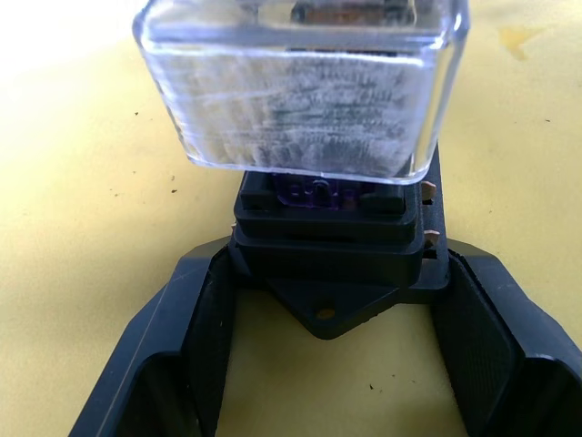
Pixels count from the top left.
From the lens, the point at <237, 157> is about 7 cm away.
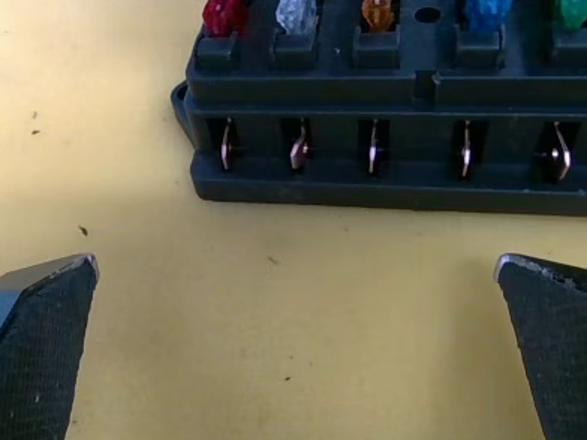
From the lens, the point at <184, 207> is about 13 cm away.
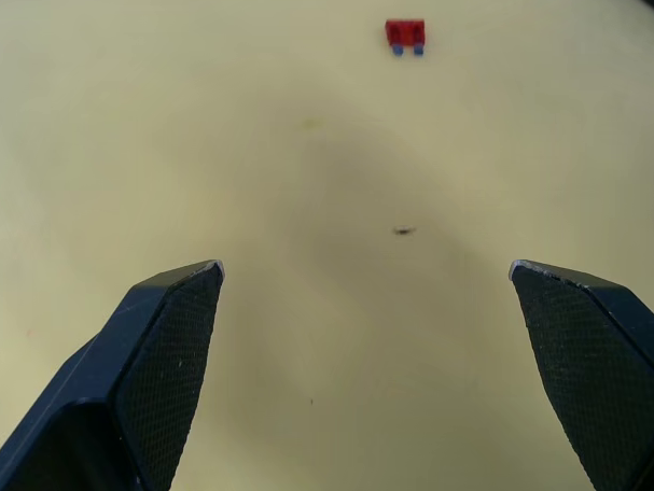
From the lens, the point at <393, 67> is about 18 cm away.
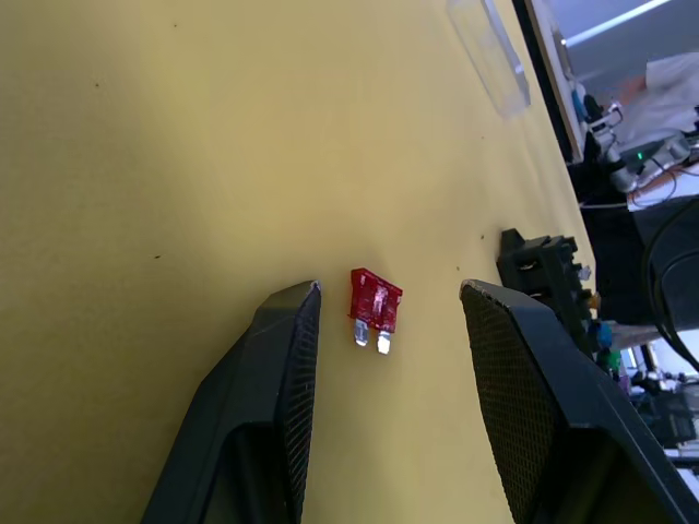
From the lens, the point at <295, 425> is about 7 cm away.
